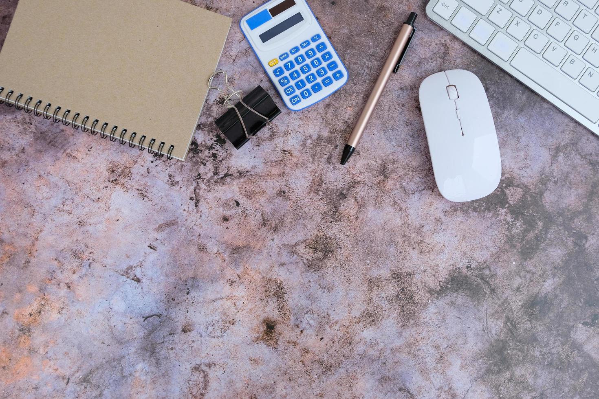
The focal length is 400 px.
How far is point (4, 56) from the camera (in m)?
0.327
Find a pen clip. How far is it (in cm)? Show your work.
Pixel: (404, 51)
Opposite edges: (394, 73), (415, 27)
Apparent size = √((415 − 394)² + (73 − 27)²) = 51 px
Real size ≈ 4.3 cm
Depth = focal length × real size / apparent size = 400 × 4.3 / 51 = 33.7 cm
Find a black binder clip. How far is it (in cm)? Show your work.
Pixel: (244, 112)
Opposite edges: (215, 72), (257, 131)
Apparent size = √((257 − 215)² + (131 − 72)²) = 72 px
Real size ≈ 6.0 cm
Depth = focal length × real size / apparent size = 400 × 6.0 / 72 = 33.3 cm
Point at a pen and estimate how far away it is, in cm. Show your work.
Pixel: (382, 83)
Opposite edges: (342, 164), (416, 14)
Apparent size = √((416 − 342)² + (164 − 14)²) = 167 px
Real size ≈ 14.0 cm
Depth = focal length × real size / apparent size = 400 × 14.0 / 167 = 33.5 cm
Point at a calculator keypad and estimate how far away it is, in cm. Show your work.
Pixel: (305, 71)
Opposite edges: (279, 89), (331, 51)
Apparent size = √((331 − 279)² + (89 − 51)²) = 64 px
Real size ≈ 5.4 cm
Depth = focal length × real size / apparent size = 400 × 5.4 / 64 = 33.8 cm
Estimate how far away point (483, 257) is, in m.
0.348
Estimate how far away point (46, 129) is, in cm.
33.8
